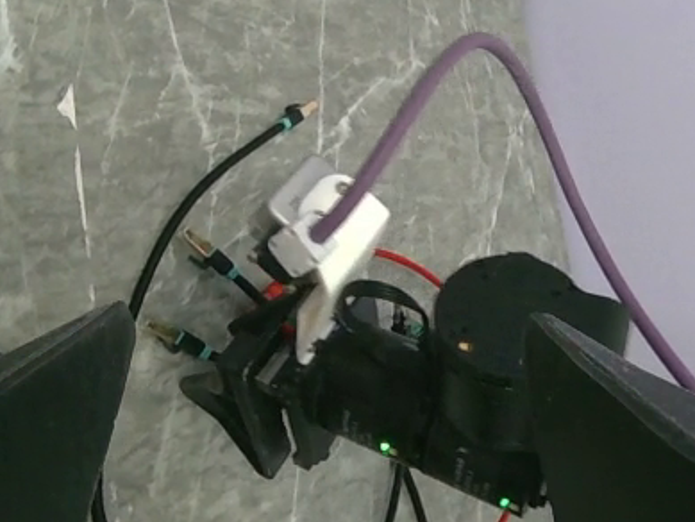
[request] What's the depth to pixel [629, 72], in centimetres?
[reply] 80.8cm
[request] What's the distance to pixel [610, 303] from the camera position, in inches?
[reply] 9.7in
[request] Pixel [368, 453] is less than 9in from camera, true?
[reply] no
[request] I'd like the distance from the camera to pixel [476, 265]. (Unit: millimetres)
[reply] 266mm
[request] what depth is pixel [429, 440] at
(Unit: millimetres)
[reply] 305mm
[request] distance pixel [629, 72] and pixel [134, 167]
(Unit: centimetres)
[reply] 62.5cm
